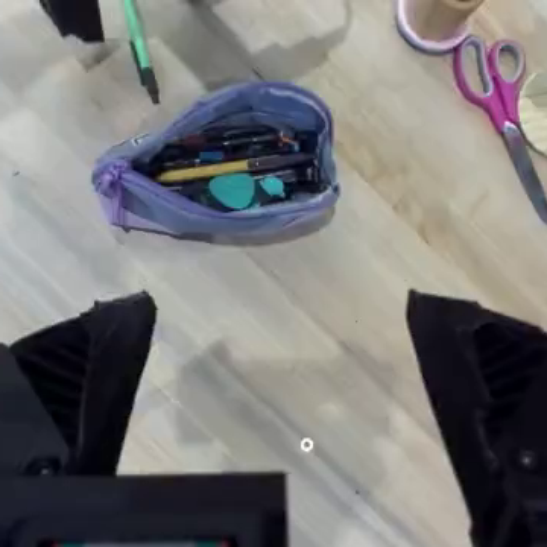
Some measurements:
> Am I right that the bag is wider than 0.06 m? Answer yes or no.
yes
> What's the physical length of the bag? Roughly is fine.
0.20 m
